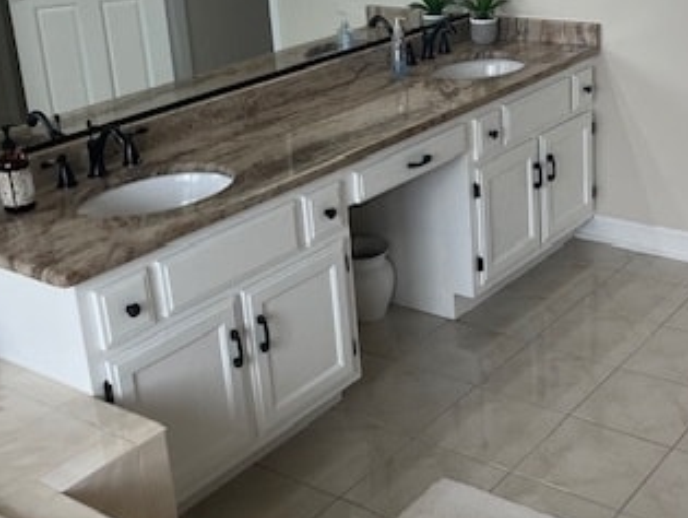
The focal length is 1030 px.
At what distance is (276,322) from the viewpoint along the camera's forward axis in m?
2.68

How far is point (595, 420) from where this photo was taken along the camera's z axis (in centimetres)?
294

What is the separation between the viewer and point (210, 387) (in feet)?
8.37

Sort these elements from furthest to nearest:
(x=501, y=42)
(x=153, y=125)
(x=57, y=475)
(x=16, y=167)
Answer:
(x=501, y=42) → (x=153, y=125) → (x=16, y=167) → (x=57, y=475)

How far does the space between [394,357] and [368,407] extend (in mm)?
301

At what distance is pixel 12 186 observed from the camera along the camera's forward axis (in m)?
2.47

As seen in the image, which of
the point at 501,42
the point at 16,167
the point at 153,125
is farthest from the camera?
the point at 501,42

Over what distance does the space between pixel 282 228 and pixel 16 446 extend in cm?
80

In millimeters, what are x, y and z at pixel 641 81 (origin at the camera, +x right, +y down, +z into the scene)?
(1107, -657, 3730)

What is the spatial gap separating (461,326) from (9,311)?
1.62 m

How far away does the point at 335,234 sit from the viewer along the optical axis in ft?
9.16

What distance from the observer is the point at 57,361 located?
7.68 feet

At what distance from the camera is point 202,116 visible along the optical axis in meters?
3.04

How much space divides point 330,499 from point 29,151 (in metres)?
1.15

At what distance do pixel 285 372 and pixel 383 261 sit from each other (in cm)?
86

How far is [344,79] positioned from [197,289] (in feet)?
4.25

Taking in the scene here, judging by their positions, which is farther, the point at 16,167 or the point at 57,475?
the point at 16,167

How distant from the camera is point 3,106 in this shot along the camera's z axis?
260cm

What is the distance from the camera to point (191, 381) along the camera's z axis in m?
2.50

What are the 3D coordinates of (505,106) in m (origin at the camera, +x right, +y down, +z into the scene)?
(0.53, -0.50, 3.35)

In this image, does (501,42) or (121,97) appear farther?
(501,42)

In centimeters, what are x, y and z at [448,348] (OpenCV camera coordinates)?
(35, 29, 341)
